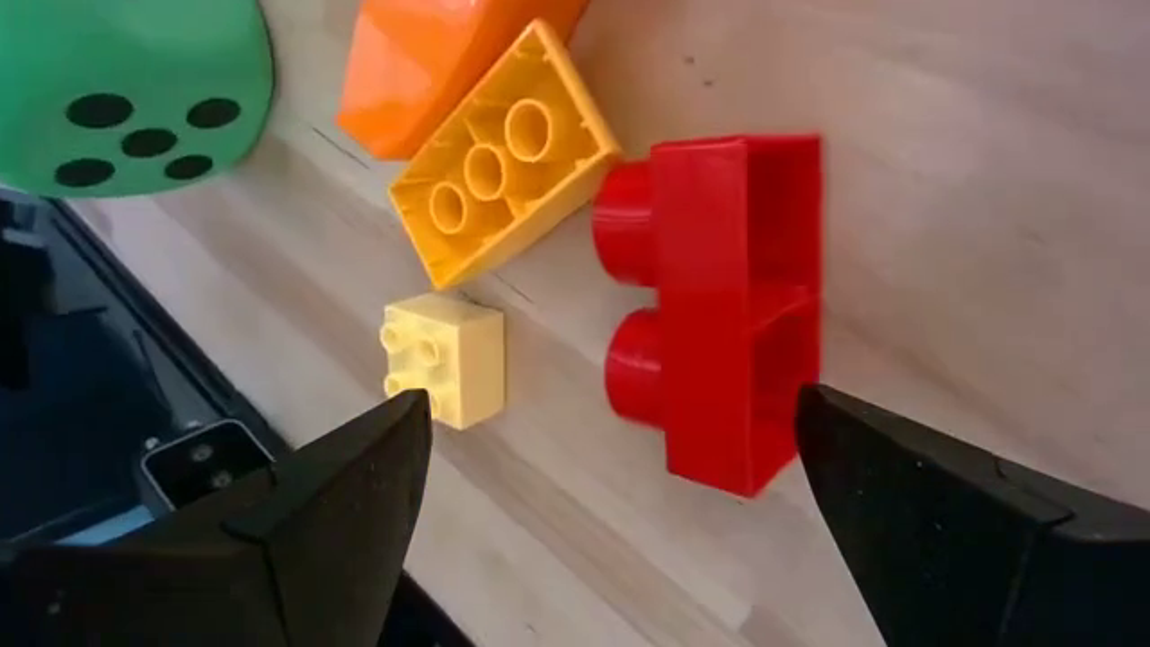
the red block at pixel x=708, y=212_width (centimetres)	4
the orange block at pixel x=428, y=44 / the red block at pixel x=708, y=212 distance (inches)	3
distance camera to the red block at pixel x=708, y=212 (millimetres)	99
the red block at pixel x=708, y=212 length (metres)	0.06
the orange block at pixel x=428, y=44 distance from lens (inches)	5
